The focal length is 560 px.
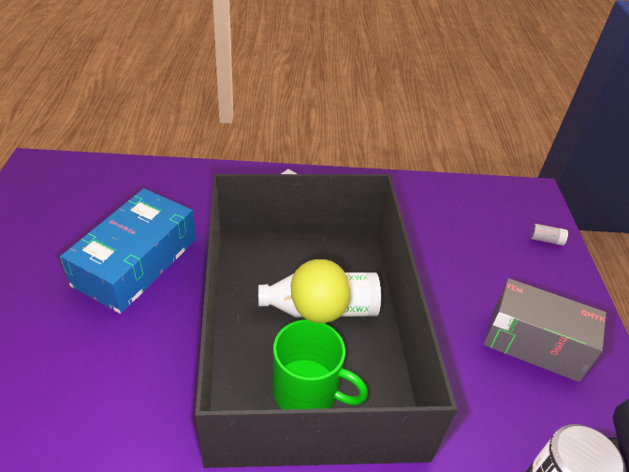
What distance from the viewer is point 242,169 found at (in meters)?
1.019

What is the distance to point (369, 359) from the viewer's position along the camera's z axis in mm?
743

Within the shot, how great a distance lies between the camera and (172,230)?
80.8cm

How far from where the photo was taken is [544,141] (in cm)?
248.4

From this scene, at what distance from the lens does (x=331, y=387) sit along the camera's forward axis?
2.118 feet

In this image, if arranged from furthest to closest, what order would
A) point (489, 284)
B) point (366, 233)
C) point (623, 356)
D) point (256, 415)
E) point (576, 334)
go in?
1. point (366, 233)
2. point (489, 284)
3. point (623, 356)
4. point (576, 334)
5. point (256, 415)

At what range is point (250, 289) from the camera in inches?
31.99

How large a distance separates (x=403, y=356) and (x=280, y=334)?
0.189 meters

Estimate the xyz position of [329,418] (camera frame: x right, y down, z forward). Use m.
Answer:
(0.014, 0.182, 0.564)

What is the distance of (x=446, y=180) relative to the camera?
103.7 cm

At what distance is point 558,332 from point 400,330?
0.194m

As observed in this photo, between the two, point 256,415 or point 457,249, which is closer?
point 256,415

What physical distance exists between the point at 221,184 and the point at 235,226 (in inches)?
3.43

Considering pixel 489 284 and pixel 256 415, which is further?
pixel 489 284

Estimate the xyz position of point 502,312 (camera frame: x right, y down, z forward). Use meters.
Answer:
(0.238, 0.097, 0.729)

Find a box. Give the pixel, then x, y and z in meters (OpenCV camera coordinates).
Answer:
(129,249), at (-0.258, 0.019, 0.769)

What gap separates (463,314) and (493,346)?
0.064 meters

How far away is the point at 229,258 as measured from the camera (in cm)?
85.5

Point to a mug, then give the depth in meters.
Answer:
(311, 359), 0.726 meters

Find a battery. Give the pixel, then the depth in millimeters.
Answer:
(548, 234), 917 millimeters
